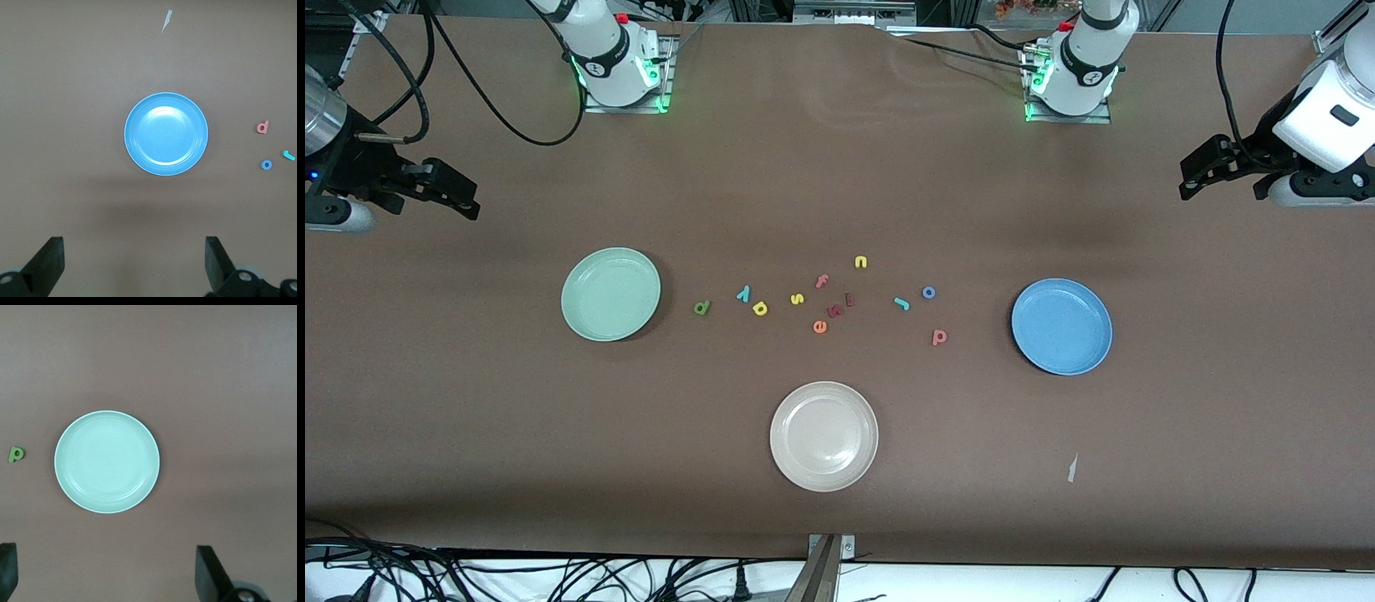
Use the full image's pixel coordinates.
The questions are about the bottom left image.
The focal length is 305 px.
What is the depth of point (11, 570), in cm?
14.3
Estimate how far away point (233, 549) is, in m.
0.630
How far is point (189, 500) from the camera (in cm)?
61.3
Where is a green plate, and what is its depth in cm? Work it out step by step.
Location: (106, 462)
Endpoints: (54, 462), (159, 462)
Span in the image = 159 − 54 = 105 px
True span ≈ 19.9 cm
Distance from the camera = focal length × true span ÷ span in the image = 305 × 19.9 ÷ 105 = 57.8 cm
